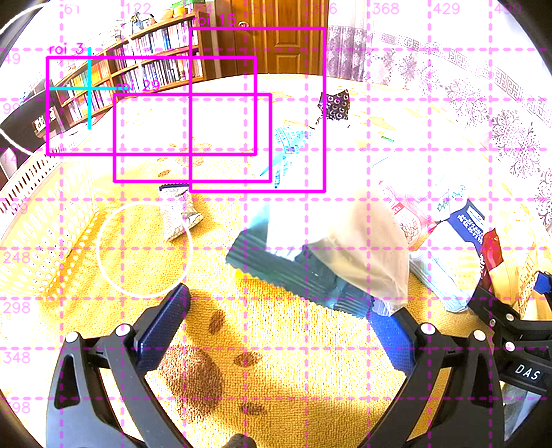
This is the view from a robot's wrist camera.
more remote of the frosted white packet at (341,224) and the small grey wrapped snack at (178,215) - The small grey wrapped snack.
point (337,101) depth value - 15.3 centimeters.
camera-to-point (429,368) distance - 4.3 centimeters.
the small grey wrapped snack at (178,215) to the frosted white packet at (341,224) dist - 11.0 centimeters.
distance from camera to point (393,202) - 12.0 centimeters.
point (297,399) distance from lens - 7.8 centimeters.
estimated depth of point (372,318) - 9.3 centimeters.
